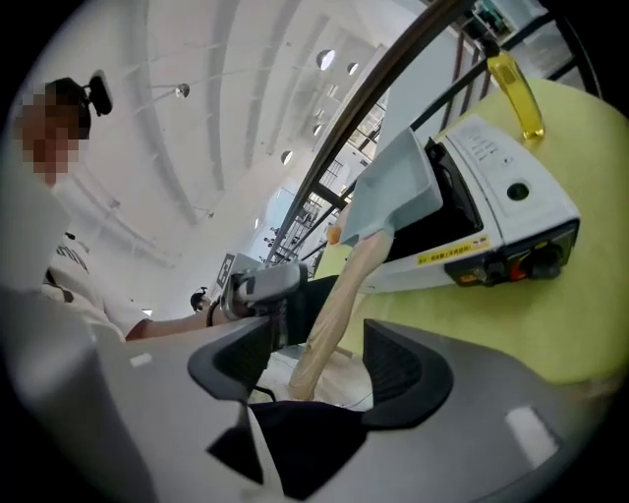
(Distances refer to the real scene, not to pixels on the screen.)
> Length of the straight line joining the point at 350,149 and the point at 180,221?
731 centimeters.
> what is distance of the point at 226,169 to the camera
389 centimeters.
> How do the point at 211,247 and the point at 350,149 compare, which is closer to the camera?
The point at 211,247.
